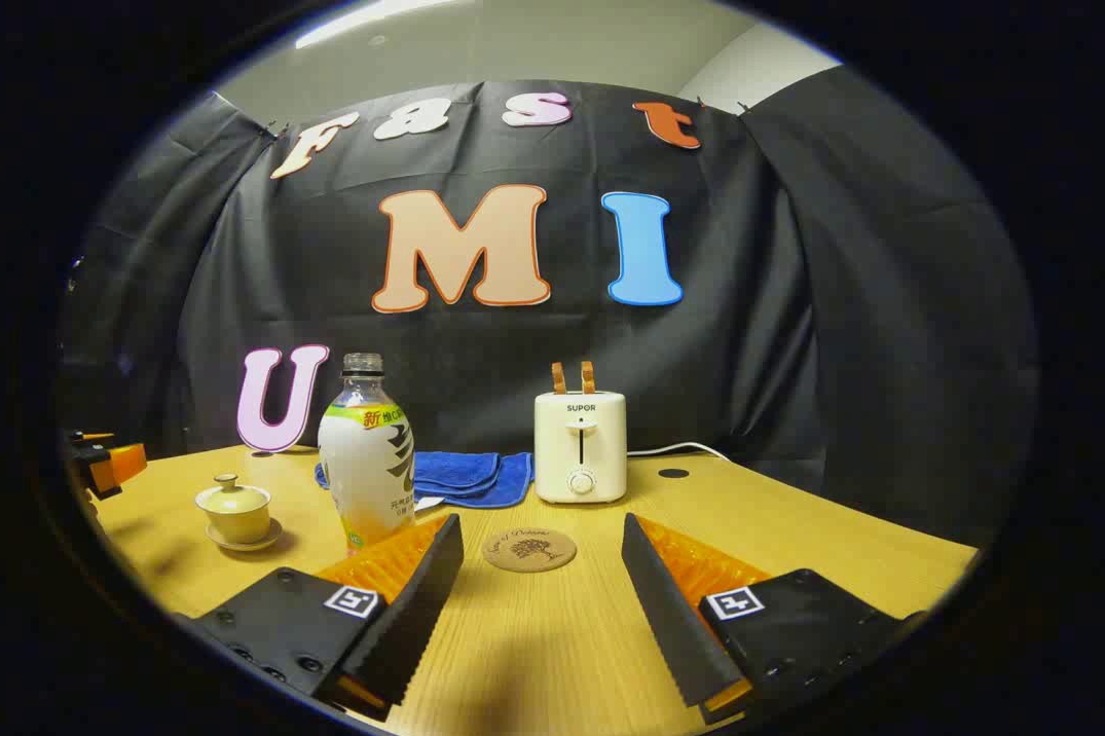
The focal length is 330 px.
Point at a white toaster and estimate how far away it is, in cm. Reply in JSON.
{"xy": [580, 445], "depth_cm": 40.7}
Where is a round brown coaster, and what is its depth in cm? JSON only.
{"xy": [529, 548], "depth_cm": 28.6}
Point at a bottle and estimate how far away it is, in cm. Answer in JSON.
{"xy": [365, 454], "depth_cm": 15.8}
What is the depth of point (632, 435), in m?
0.646
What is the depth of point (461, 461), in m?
0.533
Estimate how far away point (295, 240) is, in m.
0.580
